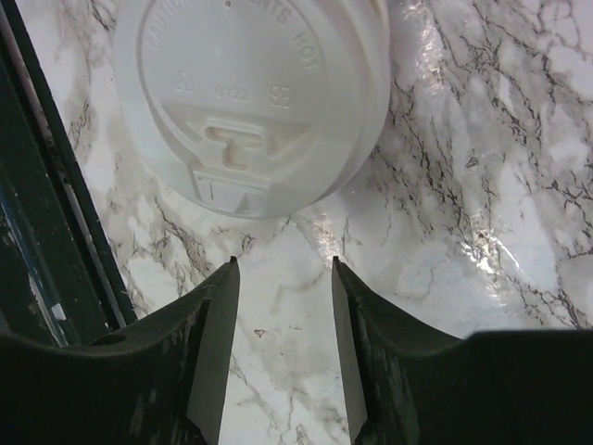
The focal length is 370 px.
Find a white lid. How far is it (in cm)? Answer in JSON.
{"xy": [256, 99], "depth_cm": 10.5}
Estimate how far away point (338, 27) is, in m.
0.092
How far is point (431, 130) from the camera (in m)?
0.206
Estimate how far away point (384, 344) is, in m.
0.070
